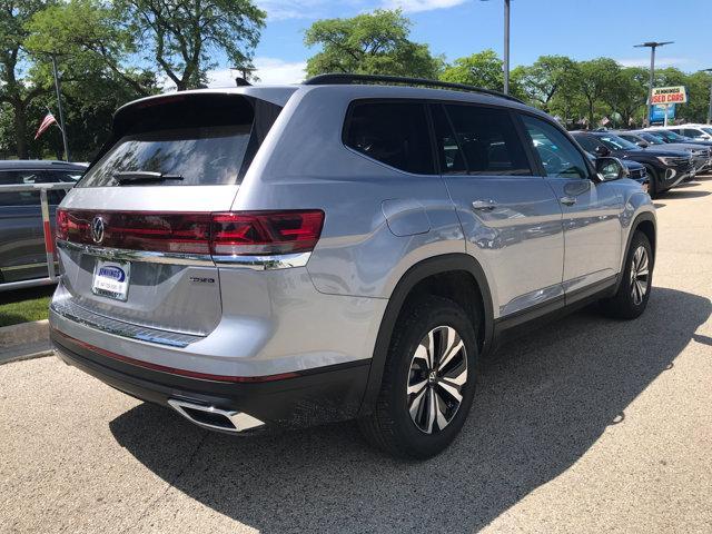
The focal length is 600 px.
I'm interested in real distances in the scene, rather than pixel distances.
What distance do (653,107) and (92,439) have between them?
205ft

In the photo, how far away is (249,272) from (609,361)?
10.3 feet

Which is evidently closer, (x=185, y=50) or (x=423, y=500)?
(x=423, y=500)

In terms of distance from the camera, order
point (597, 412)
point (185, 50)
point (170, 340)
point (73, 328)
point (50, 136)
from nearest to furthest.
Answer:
point (170, 340)
point (73, 328)
point (597, 412)
point (185, 50)
point (50, 136)

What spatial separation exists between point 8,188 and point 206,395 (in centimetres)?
460

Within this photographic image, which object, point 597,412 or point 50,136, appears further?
point 50,136

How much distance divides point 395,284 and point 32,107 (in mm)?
58014

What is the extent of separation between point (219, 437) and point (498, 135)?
247 centimetres

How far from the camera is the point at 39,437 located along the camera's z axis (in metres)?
3.43

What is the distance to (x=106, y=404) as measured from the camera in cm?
382

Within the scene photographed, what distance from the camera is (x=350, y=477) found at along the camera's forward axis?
2920mm

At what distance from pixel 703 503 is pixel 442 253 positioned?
1599 millimetres

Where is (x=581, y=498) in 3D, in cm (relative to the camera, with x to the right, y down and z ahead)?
(101, 104, 271)

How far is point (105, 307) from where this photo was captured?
2.82 m

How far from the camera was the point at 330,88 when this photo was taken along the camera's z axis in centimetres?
278

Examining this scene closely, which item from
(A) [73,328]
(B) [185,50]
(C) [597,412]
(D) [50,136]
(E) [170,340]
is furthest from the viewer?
(D) [50,136]

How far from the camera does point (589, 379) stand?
4.04 meters

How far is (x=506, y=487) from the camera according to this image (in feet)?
9.20

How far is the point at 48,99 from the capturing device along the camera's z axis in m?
47.2

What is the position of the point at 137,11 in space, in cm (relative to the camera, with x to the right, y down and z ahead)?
(-1479, -1728, 4069)

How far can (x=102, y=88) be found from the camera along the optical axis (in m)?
39.6

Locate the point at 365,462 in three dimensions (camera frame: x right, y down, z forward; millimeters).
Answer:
(48, 992, 3055)

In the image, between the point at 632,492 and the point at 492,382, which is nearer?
the point at 632,492
